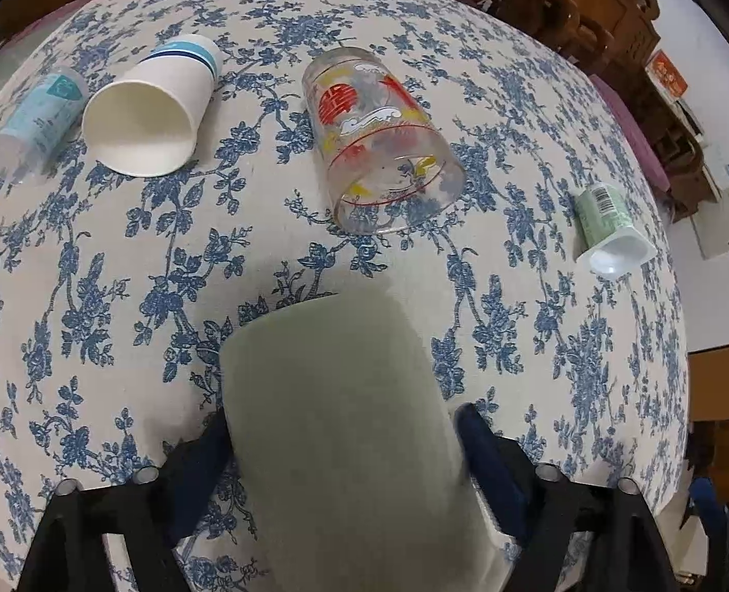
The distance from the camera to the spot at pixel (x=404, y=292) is 16.8 cm.
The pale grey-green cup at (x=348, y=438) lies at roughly 9.5 cm from the camera.
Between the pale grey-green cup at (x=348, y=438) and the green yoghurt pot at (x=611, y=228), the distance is 23.7 cm.
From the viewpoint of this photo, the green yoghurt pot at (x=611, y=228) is 18.4 cm away.
